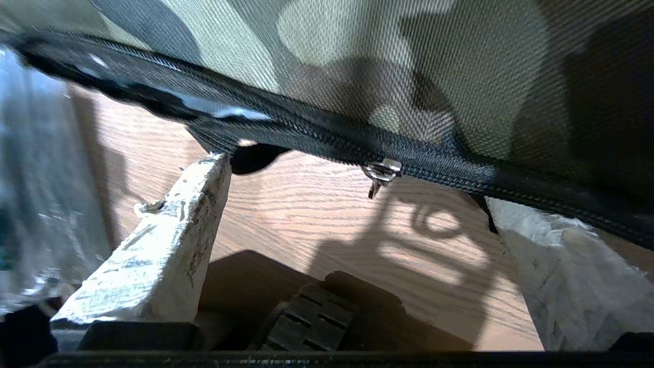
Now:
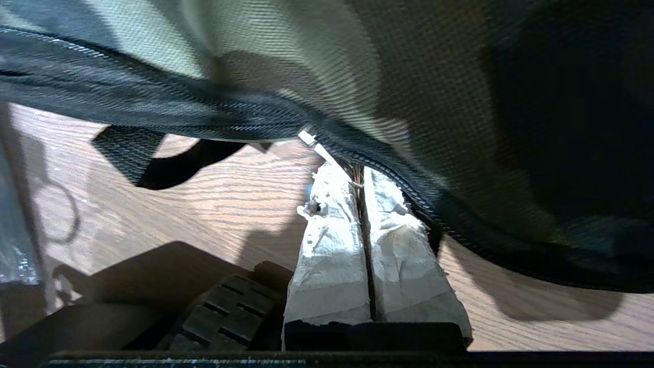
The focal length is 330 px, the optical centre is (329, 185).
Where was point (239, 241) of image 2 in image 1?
[311, 250]
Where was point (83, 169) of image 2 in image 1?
[159, 180]
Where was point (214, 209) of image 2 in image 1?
[286, 219]
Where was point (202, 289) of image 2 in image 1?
[275, 298]
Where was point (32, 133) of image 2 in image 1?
[115, 147]
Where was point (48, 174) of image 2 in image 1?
[128, 186]
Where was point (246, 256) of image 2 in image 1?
[317, 266]
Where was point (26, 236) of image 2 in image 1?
[106, 244]
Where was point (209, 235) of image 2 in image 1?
[279, 244]
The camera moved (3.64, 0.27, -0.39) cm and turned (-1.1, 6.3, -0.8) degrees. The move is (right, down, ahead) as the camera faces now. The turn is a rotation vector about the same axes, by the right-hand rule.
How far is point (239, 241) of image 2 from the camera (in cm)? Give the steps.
Same point in image 1: (311, 250)
Lens distortion: small
Without the rotation = (311, 250) rotated by (1.1, -6.3, 0.8) degrees = (273, 244)
Parallax in x = 273 - 239 = 34 px
Pixels from centre = 273 - 329 = -56 px
Depth = (focal length × move right - pixels from centre × move ahead) / parallax = (330 × 3.64 - (-56) × (-0.39)) / 34 = (1201.2 - 21.84) / 34 = 1179.36 / 34 = 34.7 cm
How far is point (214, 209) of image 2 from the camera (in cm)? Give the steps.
Same point in image 1: (286, 219)
Lens distortion: small
Without the rotation = (286, 219) rotated by (1.1, -6.3, 0.8) degrees = (248, 212)
Parallax in x = 248 - 214 = 34 px
Pixels from centre = 248 - 329 = -81 px
Depth = (focal length × move right - pixels from centre × move ahead) / parallax = (330 × 3.64 - (-81) × (-0.39)) / 34 = (1201.2 - 31.59) / 34 = 1169.61 / 34 = 34.4 cm
